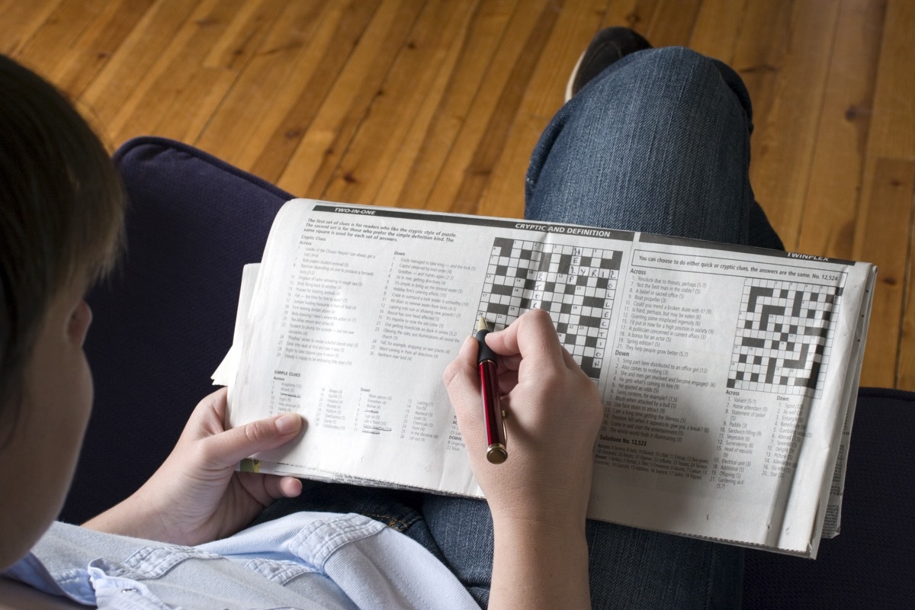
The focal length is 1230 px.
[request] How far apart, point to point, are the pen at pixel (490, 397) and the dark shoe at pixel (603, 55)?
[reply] 23.3 inches
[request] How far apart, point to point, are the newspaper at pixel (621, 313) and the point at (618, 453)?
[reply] 3.5 inches
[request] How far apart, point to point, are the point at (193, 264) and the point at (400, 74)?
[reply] 21.0 inches
